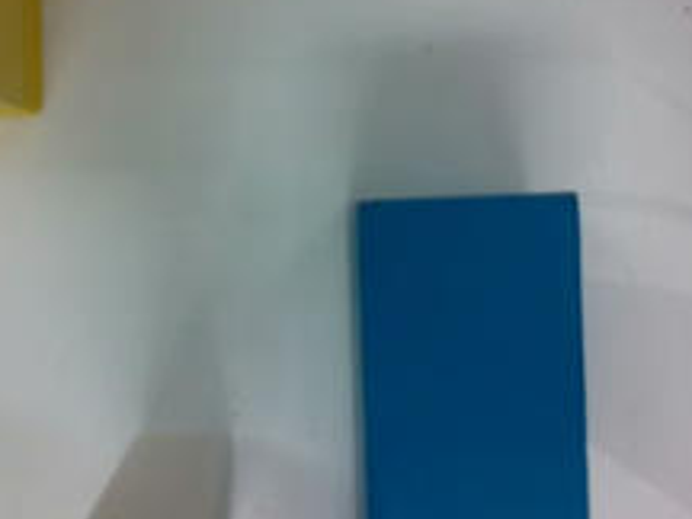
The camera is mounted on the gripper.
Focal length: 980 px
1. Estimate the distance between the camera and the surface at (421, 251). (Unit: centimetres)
It's about 12.5 cm away.
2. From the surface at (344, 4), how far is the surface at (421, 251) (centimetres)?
~4.7 cm
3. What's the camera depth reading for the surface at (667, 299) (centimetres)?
It's about 15.9 cm away.
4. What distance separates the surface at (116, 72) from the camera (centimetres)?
Maybe 14.8 cm.
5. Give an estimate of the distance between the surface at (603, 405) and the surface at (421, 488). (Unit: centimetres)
The distance is about 4.5 cm.
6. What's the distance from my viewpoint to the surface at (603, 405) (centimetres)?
About 15.9 cm.
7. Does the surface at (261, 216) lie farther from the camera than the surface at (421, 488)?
Yes.
